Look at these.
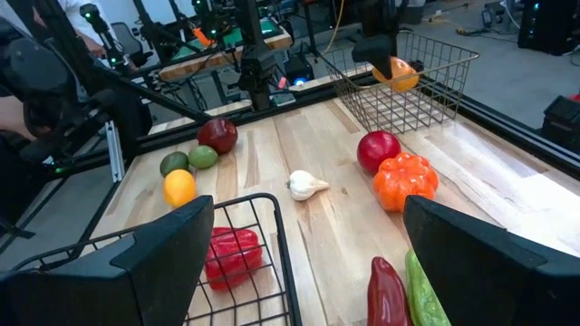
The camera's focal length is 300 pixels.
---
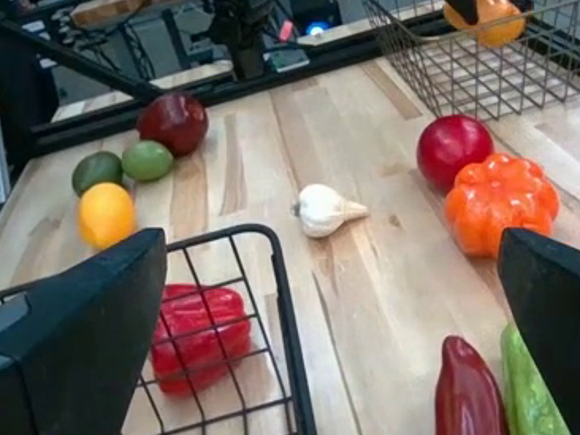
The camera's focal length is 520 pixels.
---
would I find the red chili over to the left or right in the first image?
right
